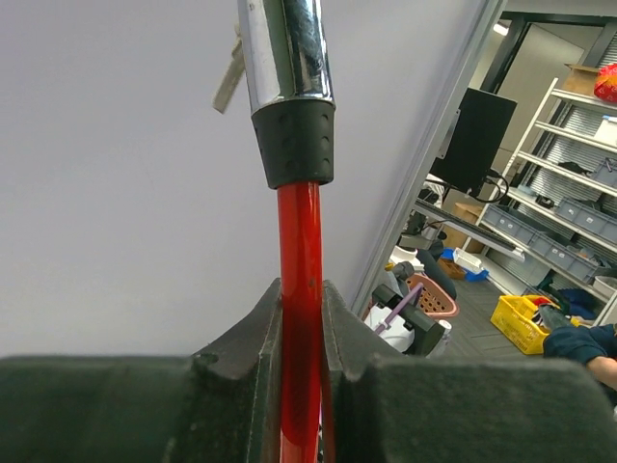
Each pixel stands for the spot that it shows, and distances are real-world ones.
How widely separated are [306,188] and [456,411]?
7.8cm

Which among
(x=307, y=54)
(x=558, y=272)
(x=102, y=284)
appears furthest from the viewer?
(x=558, y=272)

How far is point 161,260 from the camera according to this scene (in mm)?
649

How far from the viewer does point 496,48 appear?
388.6 centimetres

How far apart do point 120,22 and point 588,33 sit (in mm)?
4115

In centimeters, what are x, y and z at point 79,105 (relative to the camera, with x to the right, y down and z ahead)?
(-30.1, -17.0, 48.3)

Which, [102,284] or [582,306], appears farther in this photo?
[582,306]

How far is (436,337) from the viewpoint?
1.658ft

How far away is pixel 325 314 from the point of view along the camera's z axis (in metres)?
0.103

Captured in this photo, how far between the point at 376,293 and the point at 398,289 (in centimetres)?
41.2

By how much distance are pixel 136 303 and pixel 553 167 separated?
11.795 ft

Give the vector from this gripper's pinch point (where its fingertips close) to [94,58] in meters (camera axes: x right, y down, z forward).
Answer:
(-0.266, -0.242, 0.315)

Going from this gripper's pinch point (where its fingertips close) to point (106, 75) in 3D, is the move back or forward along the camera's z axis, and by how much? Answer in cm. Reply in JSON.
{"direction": "forward", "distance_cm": 32.9}

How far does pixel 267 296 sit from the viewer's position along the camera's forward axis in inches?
4.65

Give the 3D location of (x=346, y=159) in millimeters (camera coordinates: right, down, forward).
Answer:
(66, -141, 692)

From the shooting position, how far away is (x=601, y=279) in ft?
9.309

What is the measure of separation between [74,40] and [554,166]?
3.682 meters

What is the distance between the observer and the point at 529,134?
11.483ft

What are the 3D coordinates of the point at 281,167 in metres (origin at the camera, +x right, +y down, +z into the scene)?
(-0.008, -0.019, 0.101)

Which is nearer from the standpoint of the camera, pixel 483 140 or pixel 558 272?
pixel 483 140

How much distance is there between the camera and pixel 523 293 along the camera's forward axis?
11.120 ft

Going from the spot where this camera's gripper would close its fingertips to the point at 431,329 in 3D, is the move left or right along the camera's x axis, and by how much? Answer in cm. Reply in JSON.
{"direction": "right", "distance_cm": 16.0}

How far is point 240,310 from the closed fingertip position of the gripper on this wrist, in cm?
66.2

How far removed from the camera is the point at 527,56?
367.6 centimetres

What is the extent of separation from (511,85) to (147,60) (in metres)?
4.224

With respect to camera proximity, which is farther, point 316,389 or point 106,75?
point 106,75

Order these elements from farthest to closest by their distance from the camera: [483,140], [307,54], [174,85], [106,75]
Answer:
[483,140], [174,85], [106,75], [307,54]
